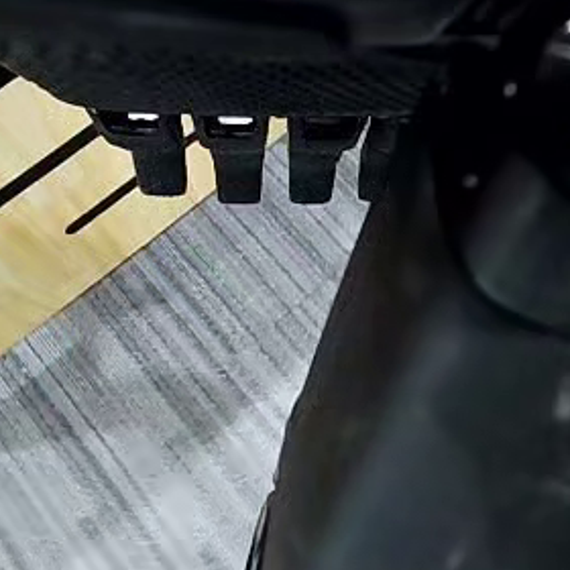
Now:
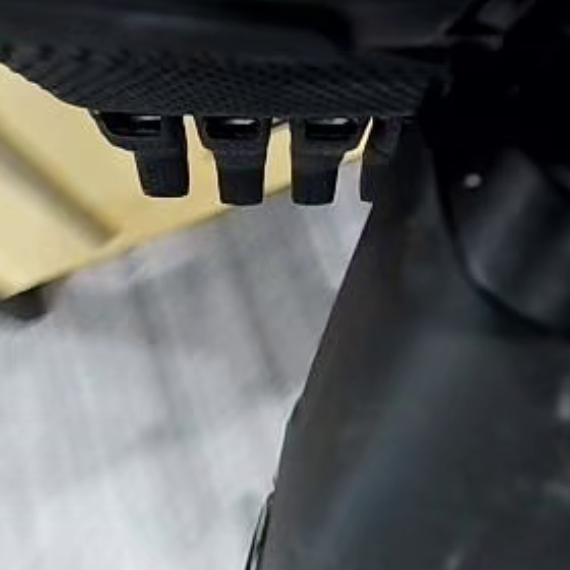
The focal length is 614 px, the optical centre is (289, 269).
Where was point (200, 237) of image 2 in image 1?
[75, 321]
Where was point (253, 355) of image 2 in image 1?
[165, 414]
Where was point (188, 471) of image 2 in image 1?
[135, 551]
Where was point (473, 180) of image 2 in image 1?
on the gripper
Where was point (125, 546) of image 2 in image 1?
out of view
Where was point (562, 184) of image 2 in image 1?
on the gripper
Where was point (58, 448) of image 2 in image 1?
out of view
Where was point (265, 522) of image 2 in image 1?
on the gripper
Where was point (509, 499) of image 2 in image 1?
on the gripper
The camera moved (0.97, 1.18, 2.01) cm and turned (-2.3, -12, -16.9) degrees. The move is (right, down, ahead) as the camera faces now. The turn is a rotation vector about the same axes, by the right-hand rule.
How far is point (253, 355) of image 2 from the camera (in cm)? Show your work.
In image 1: (165, 414)
Lens distortion: small
Corrected for the turn = (165, 414) rotated by (2.3, 12, 16.9) degrees = (262, 363)
Shift in x = 262 - 253 = 9 px, too small to triangulate
Depth ≈ 63.5 cm
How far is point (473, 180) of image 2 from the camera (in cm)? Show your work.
In image 1: it moves with the camera, so can't triangulate
Depth ≈ 4.6 cm
